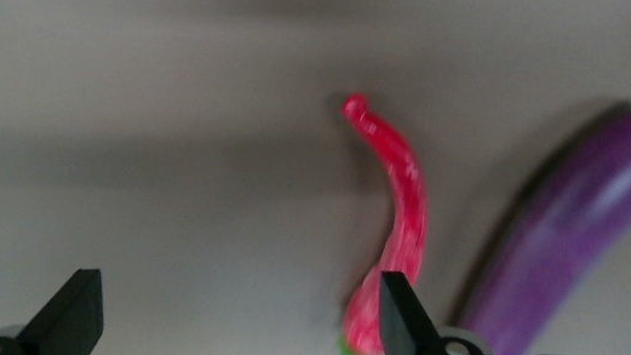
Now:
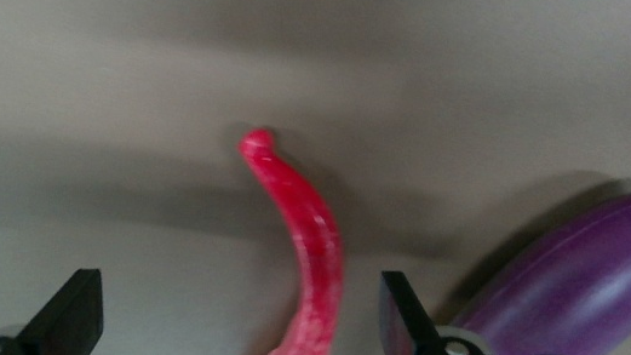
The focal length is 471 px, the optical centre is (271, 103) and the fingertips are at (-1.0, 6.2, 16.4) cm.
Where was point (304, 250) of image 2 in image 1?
[397, 182]
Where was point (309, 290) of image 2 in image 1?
[402, 212]
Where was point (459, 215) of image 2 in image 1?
[510, 139]
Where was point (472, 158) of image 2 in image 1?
[515, 95]
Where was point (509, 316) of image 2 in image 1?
[557, 209]
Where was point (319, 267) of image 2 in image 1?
[409, 193]
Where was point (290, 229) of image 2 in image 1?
[386, 169]
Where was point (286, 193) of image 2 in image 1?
[381, 141]
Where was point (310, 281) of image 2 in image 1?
[403, 205]
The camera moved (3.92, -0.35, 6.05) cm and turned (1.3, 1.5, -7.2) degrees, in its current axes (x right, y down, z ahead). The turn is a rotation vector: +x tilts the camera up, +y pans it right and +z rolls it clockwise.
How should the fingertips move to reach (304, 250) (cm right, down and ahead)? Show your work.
Same point in image 1: (397, 182)
Lens distortion: small
Without the rotation = (397, 182) rotated by (-1.3, -1.5, 7.2) degrees = (373, 207)
Parallax in x = 373 − 304 = 69 px
Pixels from centre = 373 − 271 = 102 px
Depth = (focal length × move right − pixels from centre × move ahead) ÷ parallax = (471 × 3.92 − 102 × 6.05) ÷ 69 = (1846.32 − 617.1) ÷ 69 = 1229.22 ÷ 69 = 17.8 cm
Right of the camera = (x − centre x) × depth ÷ focal length = (304 − 271) × 17.8 ÷ 471 = 1.2 cm
Down from the camera = (y − centre y) × depth ÷ focal length = (250 − 103) × 17.8 ÷ 471 = 5.6 cm
From the fingertips = (right, down, depth) − fingertips = (1.2, 5.6, 17.8) − (-1.0, 6.2, 16.4) = (2.2, -0.6, 1.4) cm
Between the fingers? maybe
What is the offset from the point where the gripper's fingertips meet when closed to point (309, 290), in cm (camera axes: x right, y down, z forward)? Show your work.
Same point in image 1: (402, 212)
Lens distortion: small
Without the rotation = (402, 212) rotated by (-1.3, -1.5, 7.2) degrees = (374, 237)
Parallax in x = 374 − 309 = 65 px
Pixels from centre = 374 − 271 = 103 px
Depth = (focal length × move right − pixels from centre × move ahead) ÷ parallax = (471 × 3.92 − 103 × 6.05) ÷ 65 = (1846.32 − 623.15) ÷ 65 = 1223.17 ÷ 65 = 18.8 cm
Right of the camera = (x − centre x) × depth ÷ focal length = (309 − 271) × 18.8 ÷ 471 = 1.5 cm
Down from the camera = (y − centre y) × depth ÷ focal length = (290 − 103) × 18.8 ÷ 471 = 7.5 cm
From the fingertips = (right, down, depth) − fingertips = (1.5, 7.5, 18.8) − (-1.0, 6.2, 16.4) = (2.5, 1.3, 2.4) cm
Between the fingers? no
